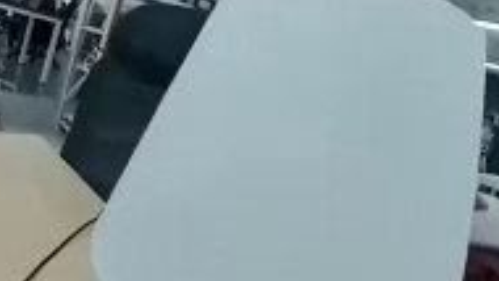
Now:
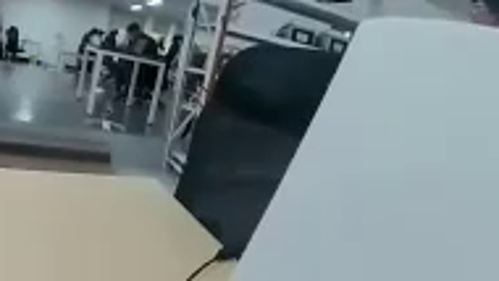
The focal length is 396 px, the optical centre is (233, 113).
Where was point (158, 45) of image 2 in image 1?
[56, 2]
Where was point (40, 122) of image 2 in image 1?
out of view
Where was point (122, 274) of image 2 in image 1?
[1, 234]
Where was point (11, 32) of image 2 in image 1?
out of view
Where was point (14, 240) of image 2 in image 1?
out of view
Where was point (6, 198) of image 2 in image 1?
out of view
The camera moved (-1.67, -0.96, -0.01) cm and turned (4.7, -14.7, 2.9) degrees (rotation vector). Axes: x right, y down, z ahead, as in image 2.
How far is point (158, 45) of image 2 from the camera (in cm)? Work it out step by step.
Match in image 1: (56, 2)
Lens distortion: too large to triangulate
Depth by eye ≈ 450.7 cm
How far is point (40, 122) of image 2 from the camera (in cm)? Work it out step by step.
Match in image 1: out of view, so can't triangulate
Depth by eye ≈ 337.9 cm
